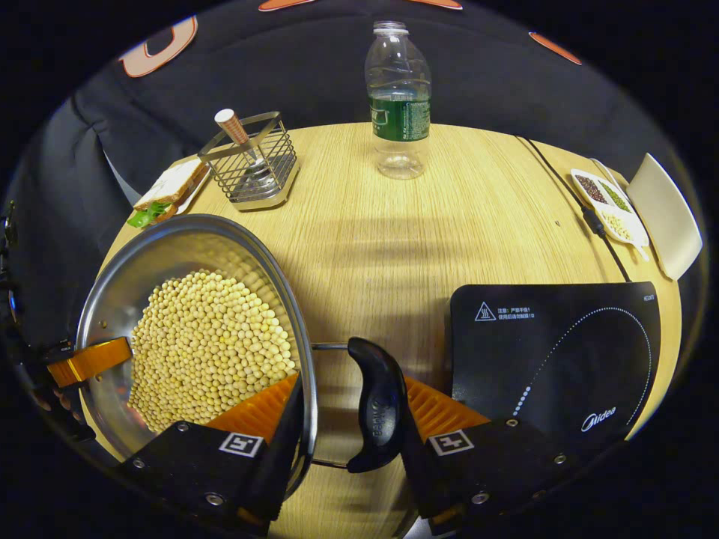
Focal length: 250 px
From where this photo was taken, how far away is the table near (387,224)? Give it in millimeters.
Around 230 millimeters
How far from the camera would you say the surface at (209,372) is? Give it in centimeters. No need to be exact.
Around 15 centimeters
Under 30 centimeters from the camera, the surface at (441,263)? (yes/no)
Yes
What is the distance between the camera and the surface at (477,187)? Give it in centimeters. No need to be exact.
Around 25 centimeters
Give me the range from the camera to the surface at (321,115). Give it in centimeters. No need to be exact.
Around 38 centimeters
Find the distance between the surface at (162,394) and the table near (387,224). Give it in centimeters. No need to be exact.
Around 29 centimeters
